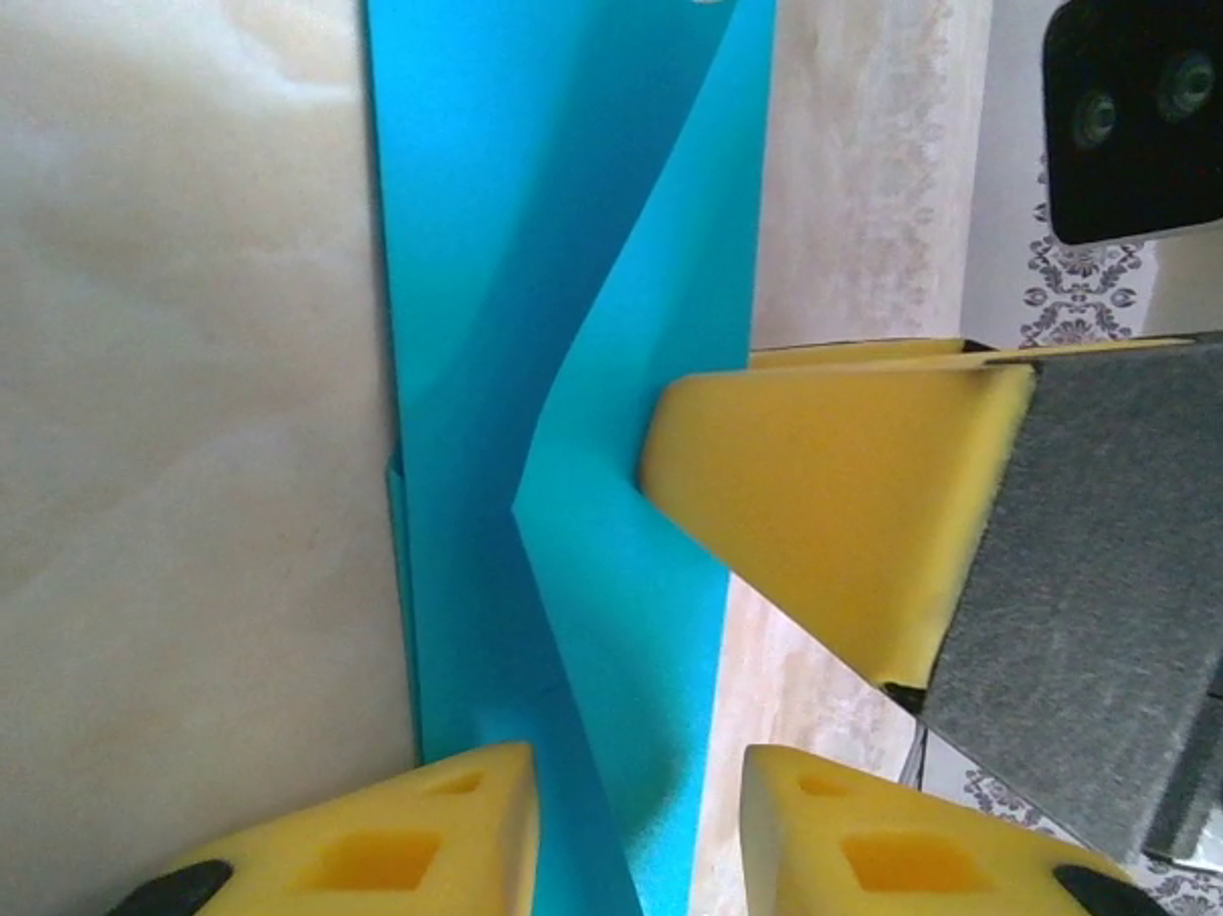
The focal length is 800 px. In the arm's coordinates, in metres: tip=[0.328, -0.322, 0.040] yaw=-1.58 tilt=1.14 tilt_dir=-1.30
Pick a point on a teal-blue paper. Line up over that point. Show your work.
Teal-blue paper: at (573, 142)
Going straight down, the gripper lands at: (508, 746)
Error right in the picture ≈ 0.011 m
Error up in the picture ≈ 0.074 m
Picture right, in the arm's axes = (cos(yaw), sin(yaw)) = (cos(-1.58), sin(-1.58)) = (-0.009, -1.000)
Picture up, in the arm's axes = (-sin(yaw), cos(yaw)) = (1.000, -0.009)
Move = error right × picture right + error up × picture up = 0.011 × (-0.009, -1.000) + 0.074 × (1.000, -0.009) = (0.074, -0.012) m
New position = tip + move = (0.328, -0.322) + (0.074, -0.012) = (0.402, -0.334) m
Distance to move = √(0.074² + (-0.012)²) = 0.075 m
Lined up before the move (within 0.02 m)? 0.075 ≥ 0.02, so no
